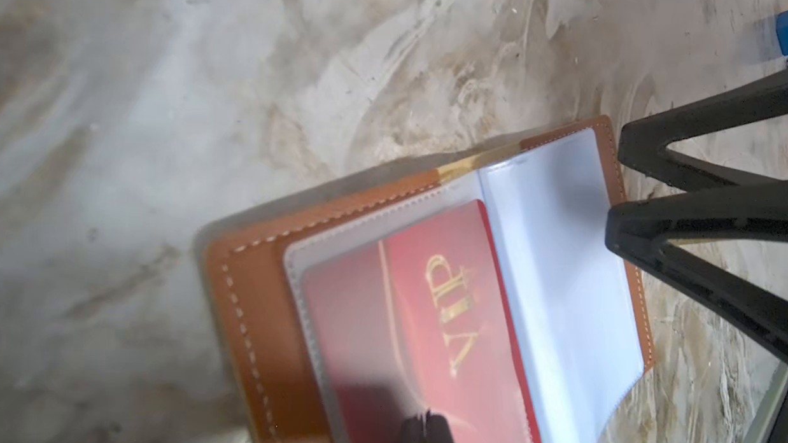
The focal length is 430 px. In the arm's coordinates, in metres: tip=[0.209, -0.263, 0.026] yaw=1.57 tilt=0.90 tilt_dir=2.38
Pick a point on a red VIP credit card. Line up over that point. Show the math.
Red VIP credit card: at (415, 347)
Going straight down, the gripper lands at: (385, 420)
Offset right in the image ~ 0.003 m
Offset up in the image ~ 0.018 m
Image right, in the arm's axes = (cos(yaw), sin(yaw)) = (cos(1.57), sin(1.57)) = (0.001, 1.000)
Image up, in the arm's axes = (-sin(yaw), cos(yaw)) = (-1.000, 0.001)
Move = offset right * image right + offset up * image up = 0.003 * (0.001, 1.000) + 0.018 * (-1.000, 0.001) = (-0.018, 0.003) m
Goal = tip + move = (0.209, -0.263) + (-0.018, 0.003) = (0.191, -0.260) m
Distance to move = sqrt((-0.018)**2 + 0.003**2) = 0.018 m
Lined up to begin with (within 0.02 m)? 0.018 < 0.02, so yes
